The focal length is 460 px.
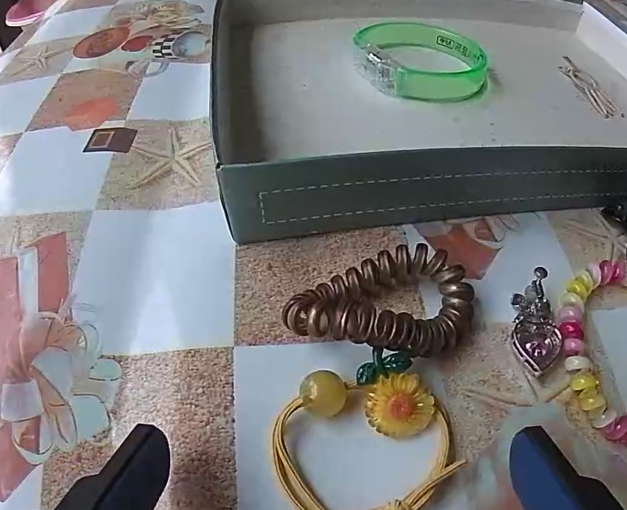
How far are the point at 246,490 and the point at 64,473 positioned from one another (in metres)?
0.057

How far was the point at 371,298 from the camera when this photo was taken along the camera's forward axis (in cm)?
15.1

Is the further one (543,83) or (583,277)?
(543,83)

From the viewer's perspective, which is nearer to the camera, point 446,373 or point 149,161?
point 446,373

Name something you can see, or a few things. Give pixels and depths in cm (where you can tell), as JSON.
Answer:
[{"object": "brown coil hair tie", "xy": [379, 300]}, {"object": "tabletop", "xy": [154, 270], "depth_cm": 16.2}, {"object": "grey tray", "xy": [484, 191], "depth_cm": 16.4}]

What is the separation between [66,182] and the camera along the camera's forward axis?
0.191m

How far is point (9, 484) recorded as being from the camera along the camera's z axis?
107 mm

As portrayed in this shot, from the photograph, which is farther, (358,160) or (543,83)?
(543,83)

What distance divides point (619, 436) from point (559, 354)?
0.113ft

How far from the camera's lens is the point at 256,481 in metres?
0.115

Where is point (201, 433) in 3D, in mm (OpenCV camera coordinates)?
(-33, 51, 124)

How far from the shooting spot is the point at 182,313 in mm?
151

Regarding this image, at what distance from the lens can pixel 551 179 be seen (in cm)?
16.2

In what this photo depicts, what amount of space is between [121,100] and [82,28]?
144 mm

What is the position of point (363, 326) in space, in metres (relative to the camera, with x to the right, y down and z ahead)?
(0.014, 0.020, 0.129)

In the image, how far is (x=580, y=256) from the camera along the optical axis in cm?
16.5

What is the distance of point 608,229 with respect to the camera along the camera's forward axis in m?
0.174

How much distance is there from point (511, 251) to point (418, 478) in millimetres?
94
